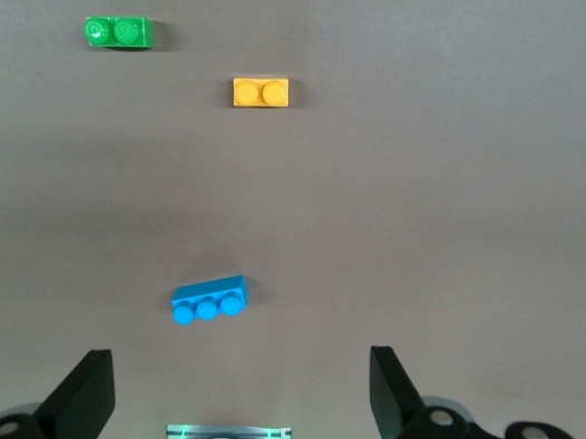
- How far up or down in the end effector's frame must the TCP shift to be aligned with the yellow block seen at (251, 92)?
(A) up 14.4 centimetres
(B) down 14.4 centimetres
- A
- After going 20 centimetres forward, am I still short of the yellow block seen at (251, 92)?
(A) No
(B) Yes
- B
